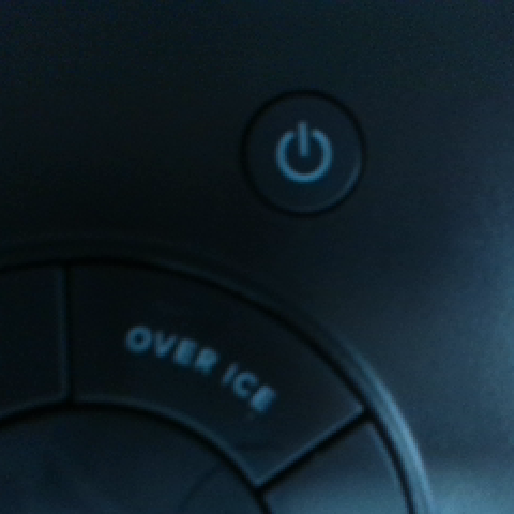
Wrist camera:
The breadth of the blue power button at [303, 144] is about 0.4 inches.
The depth at the blue power button at [303, 144] is 2.6 inches.
